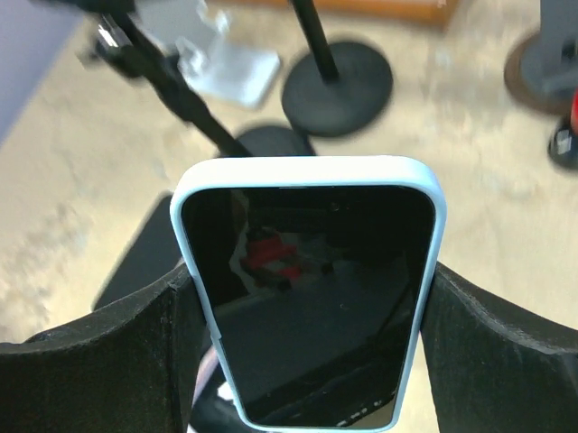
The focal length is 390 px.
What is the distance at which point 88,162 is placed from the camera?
49.7cm

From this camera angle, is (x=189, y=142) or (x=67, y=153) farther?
(x=67, y=153)

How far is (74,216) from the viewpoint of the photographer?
477 millimetres

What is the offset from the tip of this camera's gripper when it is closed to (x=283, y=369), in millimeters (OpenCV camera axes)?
(-12, 42, 4)

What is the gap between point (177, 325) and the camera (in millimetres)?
108

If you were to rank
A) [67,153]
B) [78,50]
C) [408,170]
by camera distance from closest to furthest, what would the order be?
[408,170] < [67,153] < [78,50]

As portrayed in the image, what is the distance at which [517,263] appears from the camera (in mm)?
282

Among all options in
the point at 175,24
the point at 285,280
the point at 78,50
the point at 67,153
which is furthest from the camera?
the point at 78,50

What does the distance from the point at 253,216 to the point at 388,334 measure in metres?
0.066

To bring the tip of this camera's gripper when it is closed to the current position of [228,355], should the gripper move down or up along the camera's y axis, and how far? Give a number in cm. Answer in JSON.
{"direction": "down", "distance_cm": 3.5}

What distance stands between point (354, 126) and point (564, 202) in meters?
0.182

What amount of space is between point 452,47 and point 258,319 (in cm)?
33.9

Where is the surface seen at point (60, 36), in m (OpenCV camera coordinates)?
(-0.333, -0.264, 0.601)

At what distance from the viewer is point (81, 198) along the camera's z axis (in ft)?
1.581

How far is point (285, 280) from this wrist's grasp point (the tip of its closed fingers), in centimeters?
2.9

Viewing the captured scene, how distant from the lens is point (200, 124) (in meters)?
0.289

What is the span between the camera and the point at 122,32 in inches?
8.61

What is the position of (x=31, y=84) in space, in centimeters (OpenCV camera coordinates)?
(-37.1, -19.1, 59.4)

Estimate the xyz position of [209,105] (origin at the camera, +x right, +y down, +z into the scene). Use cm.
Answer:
(-8.8, -12.4, 45.0)

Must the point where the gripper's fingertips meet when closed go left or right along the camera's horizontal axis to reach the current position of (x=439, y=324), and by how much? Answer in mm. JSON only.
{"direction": "right", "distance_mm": 34}

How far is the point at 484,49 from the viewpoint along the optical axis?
13.60 inches

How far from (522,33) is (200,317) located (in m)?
0.371

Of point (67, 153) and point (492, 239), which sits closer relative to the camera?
point (492, 239)

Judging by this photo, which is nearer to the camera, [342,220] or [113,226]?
[342,220]

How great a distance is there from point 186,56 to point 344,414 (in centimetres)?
35.0

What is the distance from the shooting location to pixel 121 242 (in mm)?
436

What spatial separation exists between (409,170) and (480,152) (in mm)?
260
